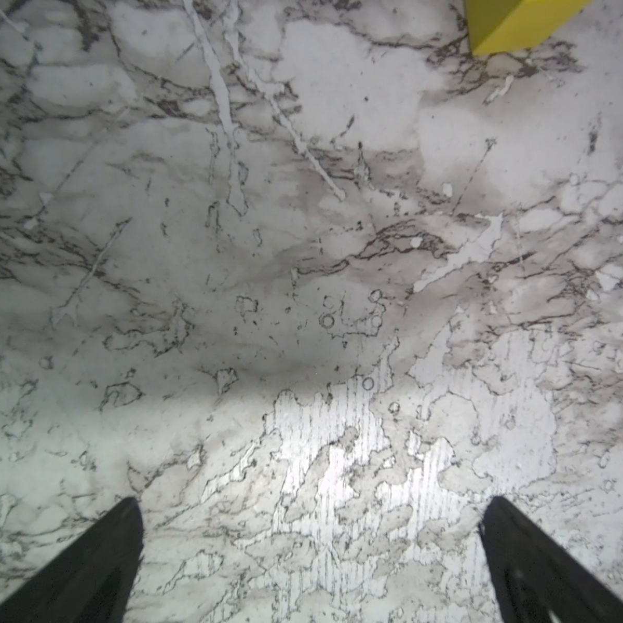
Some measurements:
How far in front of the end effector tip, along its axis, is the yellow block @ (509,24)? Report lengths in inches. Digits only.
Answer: 3.6
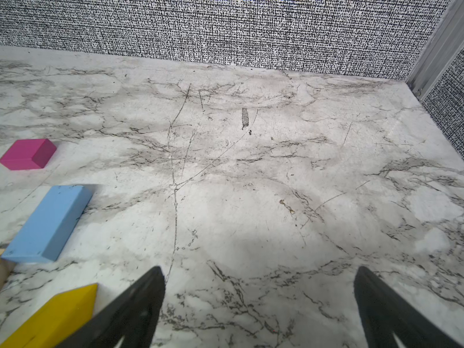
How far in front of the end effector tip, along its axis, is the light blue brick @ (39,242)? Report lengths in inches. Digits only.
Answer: 2.0
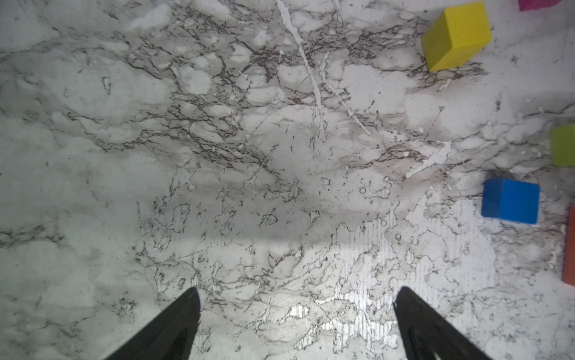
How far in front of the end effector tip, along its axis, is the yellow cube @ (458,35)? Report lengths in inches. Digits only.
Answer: 4.6
